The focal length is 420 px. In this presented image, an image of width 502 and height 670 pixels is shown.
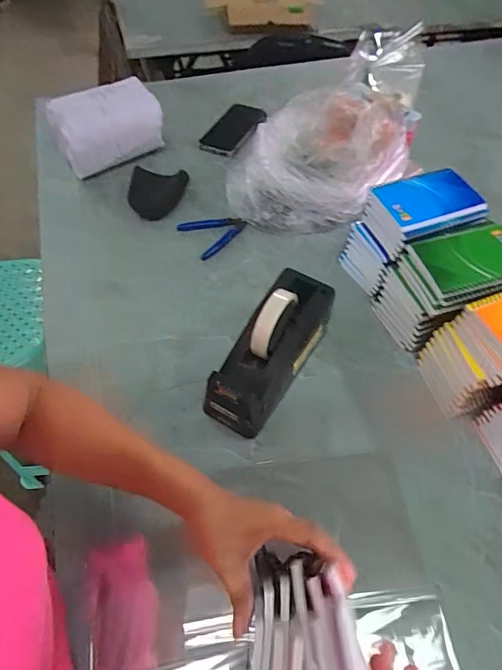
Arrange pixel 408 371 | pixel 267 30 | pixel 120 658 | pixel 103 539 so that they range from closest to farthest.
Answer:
pixel 120 658 < pixel 103 539 < pixel 408 371 < pixel 267 30

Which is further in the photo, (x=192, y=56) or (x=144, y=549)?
(x=192, y=56)

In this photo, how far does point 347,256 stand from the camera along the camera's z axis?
667 millimetres

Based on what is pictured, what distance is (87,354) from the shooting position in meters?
0.604

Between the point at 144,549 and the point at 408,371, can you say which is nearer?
the point at 144,549

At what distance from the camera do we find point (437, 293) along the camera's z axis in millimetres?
478

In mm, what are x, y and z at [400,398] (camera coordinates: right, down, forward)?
(199, 84, 549)

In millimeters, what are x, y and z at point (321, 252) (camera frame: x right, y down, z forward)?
(118, -137, 699)

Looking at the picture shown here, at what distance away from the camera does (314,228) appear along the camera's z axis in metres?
0.721

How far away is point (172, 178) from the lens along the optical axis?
2.620 feet

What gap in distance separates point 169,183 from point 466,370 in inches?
23.65

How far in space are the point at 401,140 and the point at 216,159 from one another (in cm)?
37.2

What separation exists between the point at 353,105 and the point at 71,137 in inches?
20.22

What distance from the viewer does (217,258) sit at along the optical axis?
70.4cm

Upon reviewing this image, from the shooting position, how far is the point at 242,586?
327 millimetres

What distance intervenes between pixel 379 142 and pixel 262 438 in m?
0.529

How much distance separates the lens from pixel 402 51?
3.086ft

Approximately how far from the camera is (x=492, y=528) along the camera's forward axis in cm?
45.5

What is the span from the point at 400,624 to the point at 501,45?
139.6 centimetres

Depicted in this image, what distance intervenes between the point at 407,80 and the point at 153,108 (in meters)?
0.536

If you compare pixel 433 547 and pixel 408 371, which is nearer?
pixel 433 547

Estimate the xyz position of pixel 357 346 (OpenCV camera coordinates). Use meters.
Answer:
(0.153, 0.016, 0.595)

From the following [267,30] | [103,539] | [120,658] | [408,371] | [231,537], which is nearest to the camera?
[231,537]
